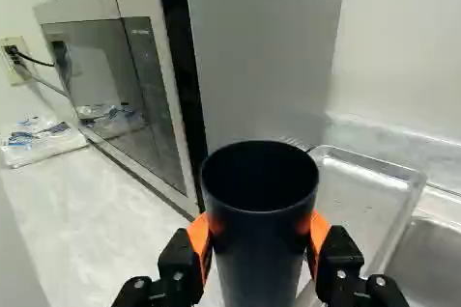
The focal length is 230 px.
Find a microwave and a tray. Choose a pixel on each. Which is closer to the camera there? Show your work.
Microwave: at (181, 65), depth ≈ 23.5 cm
Tray: at (367, 195), depth ≈ 44.4 cm
Compare the depths: 23.5 < 44.4
Answer: microwave
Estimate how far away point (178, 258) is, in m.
0.13
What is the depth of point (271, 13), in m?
0.30
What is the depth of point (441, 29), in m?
0.40
